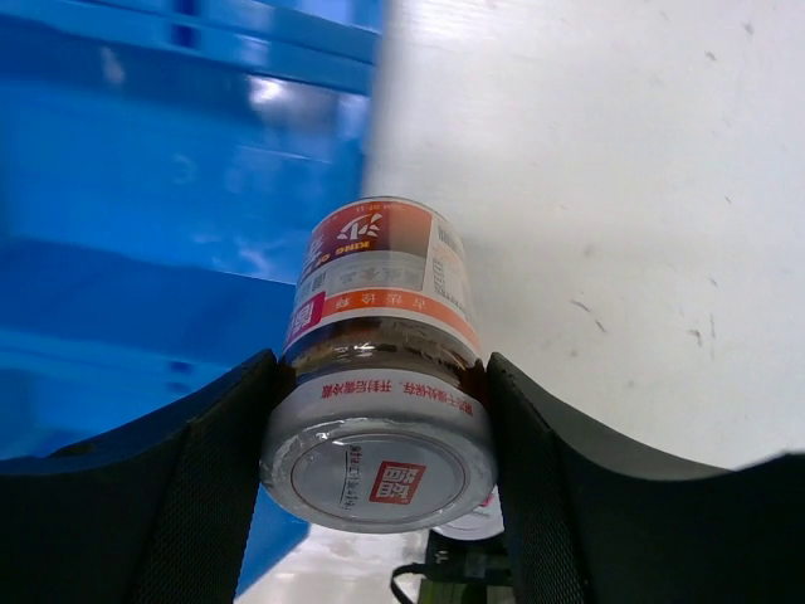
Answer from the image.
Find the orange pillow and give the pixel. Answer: Not in this picture
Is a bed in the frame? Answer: No
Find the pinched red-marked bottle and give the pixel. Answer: x=379, y=379
